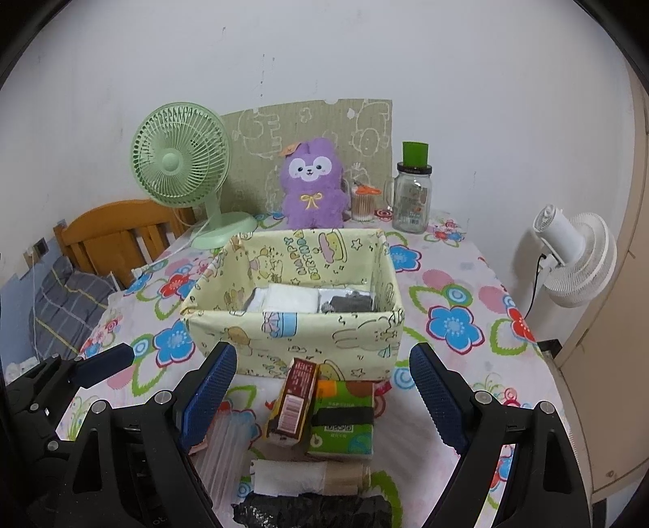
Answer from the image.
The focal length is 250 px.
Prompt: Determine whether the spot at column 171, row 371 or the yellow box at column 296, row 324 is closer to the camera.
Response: the yellow box at column 296, row 324

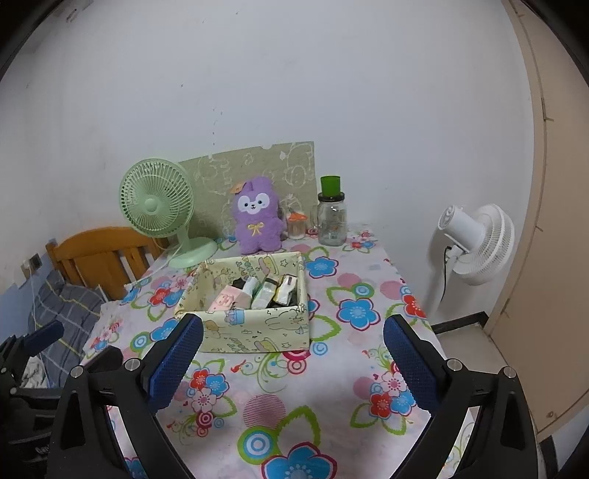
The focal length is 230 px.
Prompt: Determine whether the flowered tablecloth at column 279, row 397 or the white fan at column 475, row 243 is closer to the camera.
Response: the flowered tablecloth

